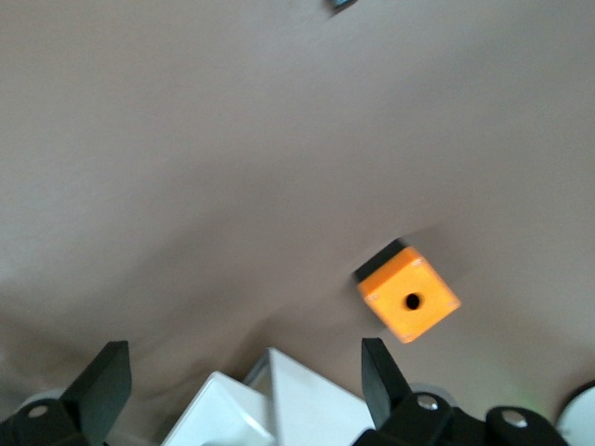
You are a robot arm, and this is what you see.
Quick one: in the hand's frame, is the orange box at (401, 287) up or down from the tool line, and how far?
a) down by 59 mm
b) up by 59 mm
a)

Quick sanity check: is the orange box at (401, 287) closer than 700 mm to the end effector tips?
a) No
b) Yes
b)

